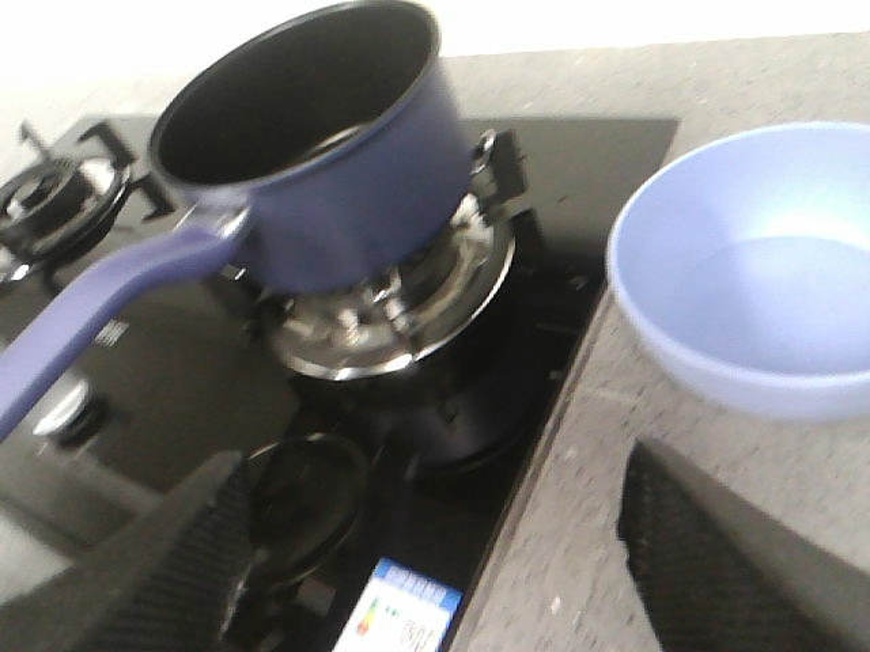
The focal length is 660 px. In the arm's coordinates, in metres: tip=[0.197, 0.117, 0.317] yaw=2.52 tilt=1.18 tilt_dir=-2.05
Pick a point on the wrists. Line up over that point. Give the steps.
Wrists: at (721, 557)
Where the gripper would land: below the picture
Offset right in the picture ~ 0.040 m
Offset up in the picture ~ -0.025 m, ignoring height (the point only appears above the landing spot because of the viewpoint)
Picture right, in the arm's axes = (cos(yaw), sin(yaw)) = (cos(2.52), sin(2.52)) = (-0.813, 0.582)
Picture up, in the arm's axes = (-sin(yaw), cos(yaw)) = (-0.582, -0.813)
Move = offset right * picture right + offset up * picture up = 0.040 * (-0.813, 0.582) + (-0.025) * (-0.582, -0.813) = (-0.018, 0.044) m
Target = tip + move = (0.197, 0.117) + (-0.018, 0.044) = (0.179, 0.161) m
Length of the move = sqrt((-0.018)**2 + 0.044**2) = 0.048 m
Lined up to begin with (within 0.02 m)? 0.048 >= 0.02, so no
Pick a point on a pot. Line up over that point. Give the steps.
Pot: at (341, 151)
Where the gripper would land: below the picture
Offset right in the picture ~ -0.053 m
Offset up in the picture ~ 0.197 m
Picture right, in the arm's axes = (cos(yaw), sin(yaw)) = (cos(2.52), sin(2.52)) = (-0.813, 0.582)
Picture up, in the arm's axes = (-sin(yaw), cos(yaw)) = (-0.582, -0.813)
Move = offset right * picture right + offset up * picture up = -0.053 * (-0.813, 0.582) + 0.197 * (-0.582, -0.813) = (-0.072, -0.191) m
Target = tip + move = (0.197, 0.117) + (-0.072, -0.191) = (0.125, -0.074) m
Length of the move = sqrt((-0.072)**2 + (-0.191)**2) = 0.204 m
Lined up to begin with (within 0.02 m)? 0.204 >= 0.02, so no
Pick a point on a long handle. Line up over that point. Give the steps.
Long handle: at (95, 313)
Where the gripper would land: below the picture
Offset right in the picture ~ -0.154 m
Offset up in the picture ~ 0.132 m
Picture right, in the arm's axes = (cos(yaw), sin(yaw)) = (cos(2.52), sin(2.52)) = (-0.813, 0.582)
Picture up, in the arm's axes = (-sin(yaw), cos(yaw)) = (-0.582, -0.813)
Move = offset right * picture right + offset up * picture up = -0.154 * (-0.813, 0.582) + 0.132 * (-0.582, -0.813) = (0.048, -0.197) m
Target = tip + move = (0.197, 0.117) + (0.048, -0.197) = (0.245, -0.080) m
Length of the move = sqrt(0.048**2 + (-0.197)**2) = 0.203 m
Lined up to begin with (within 0.02 m)? 0.203 >= 0.02, so no
